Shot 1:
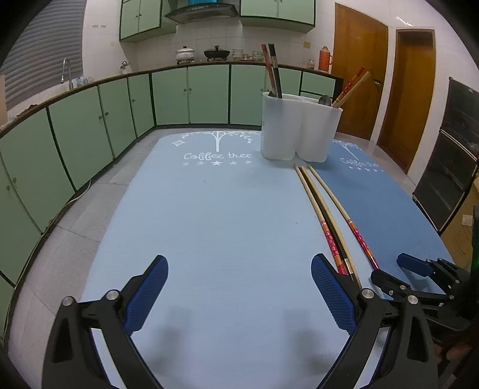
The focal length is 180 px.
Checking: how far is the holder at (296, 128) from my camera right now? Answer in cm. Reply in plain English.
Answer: Around 30.0 centimetres.
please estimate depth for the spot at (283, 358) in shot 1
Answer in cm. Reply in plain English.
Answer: I'd estimate 10.6 centimetres.
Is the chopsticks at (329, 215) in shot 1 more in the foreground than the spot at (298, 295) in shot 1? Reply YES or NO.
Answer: NO.
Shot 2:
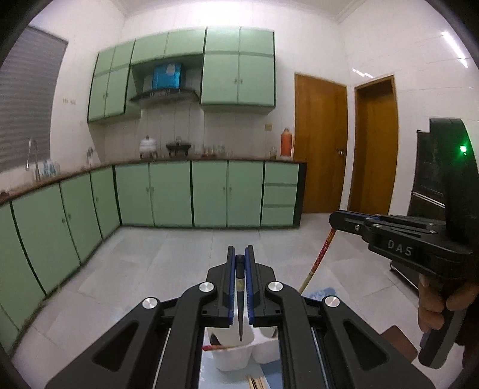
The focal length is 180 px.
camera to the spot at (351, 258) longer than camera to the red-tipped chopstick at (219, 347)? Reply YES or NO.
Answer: YES.
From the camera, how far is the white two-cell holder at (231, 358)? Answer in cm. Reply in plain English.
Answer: Roughly 21.5 centimetres.
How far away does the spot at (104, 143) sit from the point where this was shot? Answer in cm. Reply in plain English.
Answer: The camera is 206.7 centimetres from the spot at (104, 143).
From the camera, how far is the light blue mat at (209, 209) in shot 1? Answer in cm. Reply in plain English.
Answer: I'd estimate 23.4 centimetres.
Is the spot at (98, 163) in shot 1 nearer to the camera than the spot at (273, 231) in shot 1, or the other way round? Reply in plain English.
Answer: The spot at (273, 231) in shot 1 sits closer.
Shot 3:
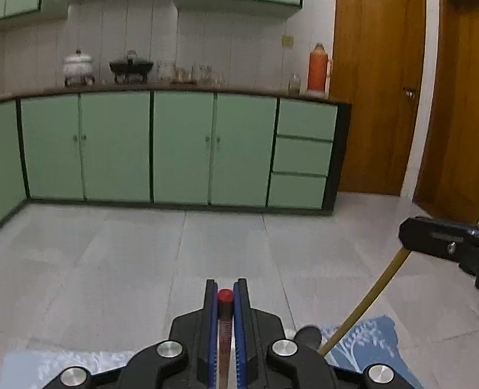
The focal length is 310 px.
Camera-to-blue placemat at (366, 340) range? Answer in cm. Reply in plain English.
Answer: Depth: 42.1 centimetres.
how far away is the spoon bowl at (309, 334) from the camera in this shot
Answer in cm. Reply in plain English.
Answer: I'd estimate 27.4 centimetres.
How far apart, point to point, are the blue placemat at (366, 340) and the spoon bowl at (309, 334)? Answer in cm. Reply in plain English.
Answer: Roughly 21.9 centimetres.
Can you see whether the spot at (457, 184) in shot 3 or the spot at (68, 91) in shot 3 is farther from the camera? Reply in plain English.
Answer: The spot at (457, 184) in shot 3 is the more distant one.
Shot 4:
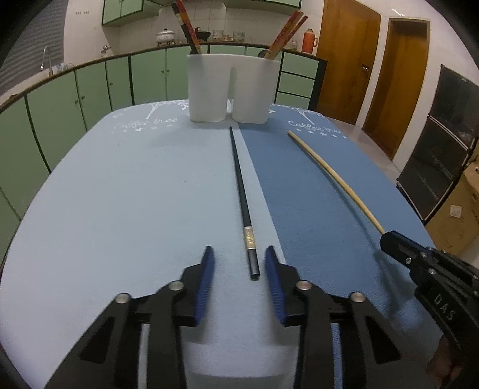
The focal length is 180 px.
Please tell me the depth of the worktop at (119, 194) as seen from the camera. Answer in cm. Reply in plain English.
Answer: Somewhere near 15.9 centimetres.
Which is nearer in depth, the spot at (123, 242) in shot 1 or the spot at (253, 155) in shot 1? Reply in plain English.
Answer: Closer: the spot at (123, 242) in shot 1
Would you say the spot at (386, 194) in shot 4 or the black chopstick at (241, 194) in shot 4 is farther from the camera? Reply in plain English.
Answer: the spot at (386, 194) in shot 4
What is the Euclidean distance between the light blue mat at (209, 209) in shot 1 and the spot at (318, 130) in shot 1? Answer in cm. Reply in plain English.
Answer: That's roughly 24.8 centimetres.
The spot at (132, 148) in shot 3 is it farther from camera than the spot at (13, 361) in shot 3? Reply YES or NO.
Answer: YES.
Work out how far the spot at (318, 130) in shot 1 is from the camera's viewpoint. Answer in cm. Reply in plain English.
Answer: About 30.1 centimetres.
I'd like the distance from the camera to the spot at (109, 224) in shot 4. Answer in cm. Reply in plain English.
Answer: Roughly 13.4 centimetres from the viewpoint.
